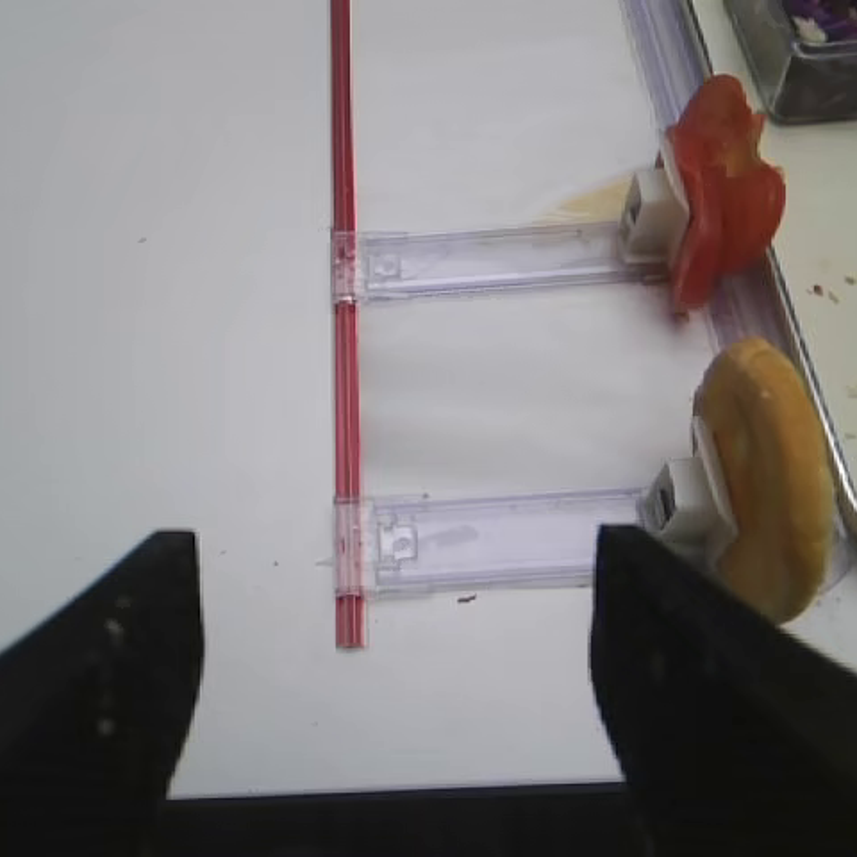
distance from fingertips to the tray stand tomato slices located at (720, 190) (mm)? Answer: Close to 301 millimeters.
